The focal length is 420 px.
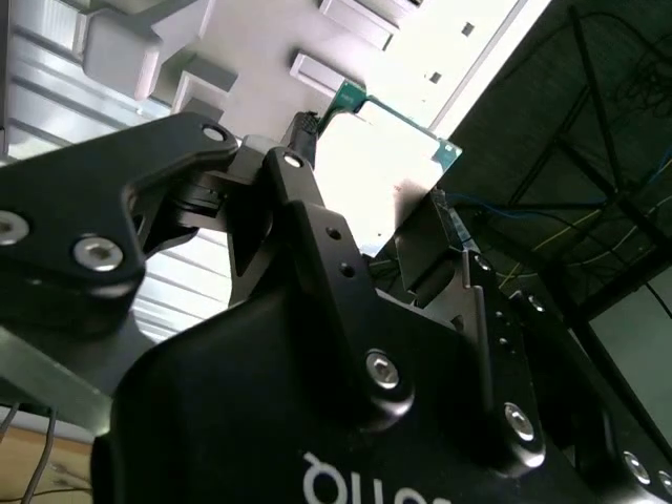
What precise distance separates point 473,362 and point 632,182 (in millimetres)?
1502

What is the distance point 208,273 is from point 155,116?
17.7 cm

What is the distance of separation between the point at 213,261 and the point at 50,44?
233 mm

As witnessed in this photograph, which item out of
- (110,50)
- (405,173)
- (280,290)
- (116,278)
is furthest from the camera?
(110,50)

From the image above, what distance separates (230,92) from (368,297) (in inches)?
10.32

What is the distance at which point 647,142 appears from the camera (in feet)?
4.021

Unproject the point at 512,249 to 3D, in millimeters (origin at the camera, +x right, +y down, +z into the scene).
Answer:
(613, -4, 1421)

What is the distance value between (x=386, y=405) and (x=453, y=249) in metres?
0.080

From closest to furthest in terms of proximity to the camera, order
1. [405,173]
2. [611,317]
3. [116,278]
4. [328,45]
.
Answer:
[116,278] → [405,173] → [328,45] → [611,317]

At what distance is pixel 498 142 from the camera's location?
122.2cm

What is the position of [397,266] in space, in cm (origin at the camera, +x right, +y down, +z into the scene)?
(23.0, 5.6, 150.9)

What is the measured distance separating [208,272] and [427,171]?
357 millimetres

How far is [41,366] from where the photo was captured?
2.36 inches

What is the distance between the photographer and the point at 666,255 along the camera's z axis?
104.7 centimetres

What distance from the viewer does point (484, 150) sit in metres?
1.241

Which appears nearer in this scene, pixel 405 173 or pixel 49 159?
pixel 49 159

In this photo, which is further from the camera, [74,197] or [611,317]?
[611,317]

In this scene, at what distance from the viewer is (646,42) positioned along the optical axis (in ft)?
3.487

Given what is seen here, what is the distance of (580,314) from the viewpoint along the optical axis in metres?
1.252

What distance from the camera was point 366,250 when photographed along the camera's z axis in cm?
16.5

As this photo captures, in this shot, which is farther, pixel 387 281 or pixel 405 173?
pixel 387 281

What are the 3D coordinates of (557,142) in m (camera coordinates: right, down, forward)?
(0.644, -0.313, 1.191)

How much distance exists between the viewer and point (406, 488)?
0.062 m
